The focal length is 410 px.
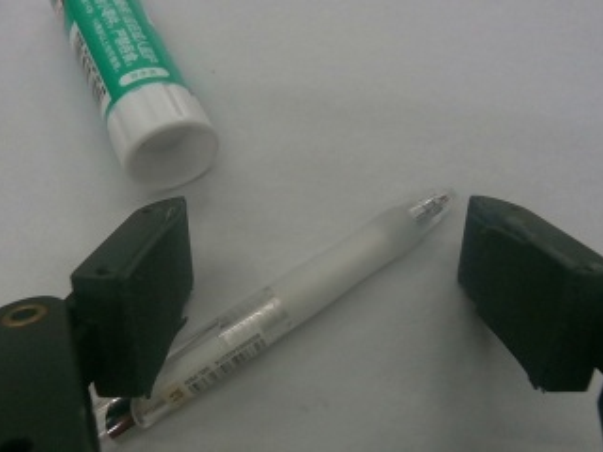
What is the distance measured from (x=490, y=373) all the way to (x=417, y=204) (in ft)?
0.144

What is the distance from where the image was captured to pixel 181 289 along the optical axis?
0.283 feet

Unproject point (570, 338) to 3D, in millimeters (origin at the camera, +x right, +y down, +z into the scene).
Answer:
(44, 18, 67)

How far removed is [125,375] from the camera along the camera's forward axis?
0.222 feet

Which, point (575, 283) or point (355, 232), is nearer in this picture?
point (575, 283)

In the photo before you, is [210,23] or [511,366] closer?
[511,366]

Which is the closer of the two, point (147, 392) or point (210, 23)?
point (147, 392)

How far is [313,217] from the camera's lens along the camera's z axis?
11.3 cm

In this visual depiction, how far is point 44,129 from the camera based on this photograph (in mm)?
125

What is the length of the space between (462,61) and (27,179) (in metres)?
0.142

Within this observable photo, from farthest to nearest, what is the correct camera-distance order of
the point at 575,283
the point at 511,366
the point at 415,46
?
the point at 415,46, the point at 511,366, the point at 575,283

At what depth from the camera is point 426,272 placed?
10.6cm

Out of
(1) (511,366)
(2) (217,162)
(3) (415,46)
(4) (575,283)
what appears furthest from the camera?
(3) (415,46)

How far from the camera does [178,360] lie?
0.091 m

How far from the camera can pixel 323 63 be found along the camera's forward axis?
0.450ft

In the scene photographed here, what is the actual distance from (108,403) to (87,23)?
0.322 feet

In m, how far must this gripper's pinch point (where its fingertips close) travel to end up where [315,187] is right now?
0.018

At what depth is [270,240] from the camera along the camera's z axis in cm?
11.0

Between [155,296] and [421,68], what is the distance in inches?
4.42

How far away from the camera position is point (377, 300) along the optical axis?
10.3 cm

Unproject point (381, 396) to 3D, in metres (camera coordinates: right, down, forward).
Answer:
(0.018, 0.039, 0.094)

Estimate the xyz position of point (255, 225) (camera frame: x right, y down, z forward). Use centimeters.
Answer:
(-1.3, 0.0, 11.2)

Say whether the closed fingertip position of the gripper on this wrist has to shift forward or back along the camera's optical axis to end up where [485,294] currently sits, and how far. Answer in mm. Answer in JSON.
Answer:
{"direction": "back", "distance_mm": 28}

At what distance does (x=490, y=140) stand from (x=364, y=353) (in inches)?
2.96

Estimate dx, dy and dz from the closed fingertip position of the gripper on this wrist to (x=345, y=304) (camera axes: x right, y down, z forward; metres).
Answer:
(0.003, 0.013, -0.010)

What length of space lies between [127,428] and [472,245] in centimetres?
8.5

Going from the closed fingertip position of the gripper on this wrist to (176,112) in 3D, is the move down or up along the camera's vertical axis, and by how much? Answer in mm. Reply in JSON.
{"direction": "up", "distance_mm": 34}
